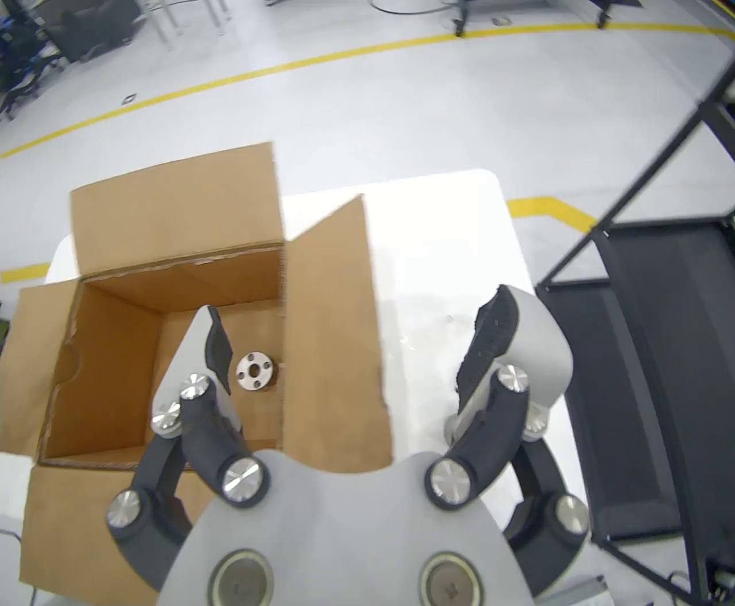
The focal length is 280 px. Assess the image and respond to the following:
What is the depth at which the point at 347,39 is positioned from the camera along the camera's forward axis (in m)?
1.906

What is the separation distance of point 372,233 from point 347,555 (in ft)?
1.573

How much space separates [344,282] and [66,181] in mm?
2723

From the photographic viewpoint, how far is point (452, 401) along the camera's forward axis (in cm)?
38.4

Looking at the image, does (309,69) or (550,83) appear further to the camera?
(309,69)

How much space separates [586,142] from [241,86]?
7.145 feet

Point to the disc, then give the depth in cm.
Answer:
(255, 372), 41.6 cm

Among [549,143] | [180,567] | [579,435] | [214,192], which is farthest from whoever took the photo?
[549,143]

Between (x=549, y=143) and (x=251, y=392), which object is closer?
(x=251, y=392)

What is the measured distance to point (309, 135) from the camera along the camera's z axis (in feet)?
5.104

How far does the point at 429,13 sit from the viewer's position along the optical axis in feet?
6.132

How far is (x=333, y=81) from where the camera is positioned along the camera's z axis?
172.1 cm

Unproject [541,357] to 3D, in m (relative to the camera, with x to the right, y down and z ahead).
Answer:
(0.052, 0.019, 0.074)

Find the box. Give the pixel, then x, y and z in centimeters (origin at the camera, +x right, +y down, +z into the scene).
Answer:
(171, 240), at (-22.4, -6.2, 33.3)

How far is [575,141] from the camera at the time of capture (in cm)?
121.0

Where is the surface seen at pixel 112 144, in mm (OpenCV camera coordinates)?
(-1772, -1084, 1906)

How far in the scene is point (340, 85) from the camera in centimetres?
169.4

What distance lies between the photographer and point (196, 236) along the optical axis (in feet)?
1.077

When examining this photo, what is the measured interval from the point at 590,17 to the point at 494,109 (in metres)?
1.272
